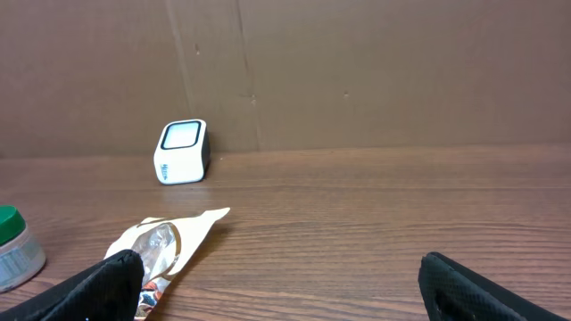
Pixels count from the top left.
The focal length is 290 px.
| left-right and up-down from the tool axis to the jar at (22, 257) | left by 0.311 m and down by 0.177 m |
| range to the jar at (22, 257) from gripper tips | 0.405 m |
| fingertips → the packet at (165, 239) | 0.285 m |
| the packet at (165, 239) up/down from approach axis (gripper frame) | down by 0.154 m |
